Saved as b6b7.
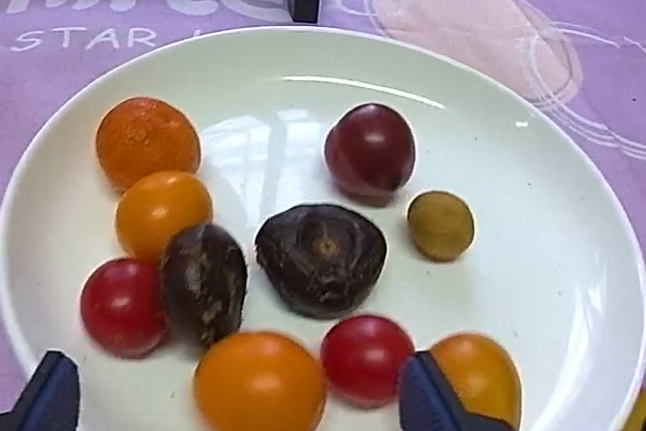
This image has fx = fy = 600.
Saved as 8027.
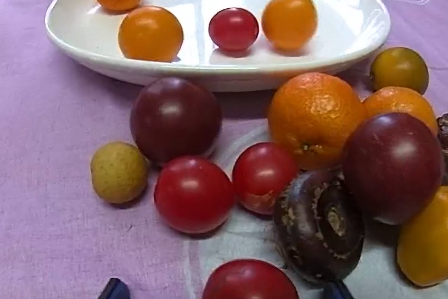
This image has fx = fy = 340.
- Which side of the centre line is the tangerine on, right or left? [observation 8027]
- Right.
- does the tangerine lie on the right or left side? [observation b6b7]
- Left.
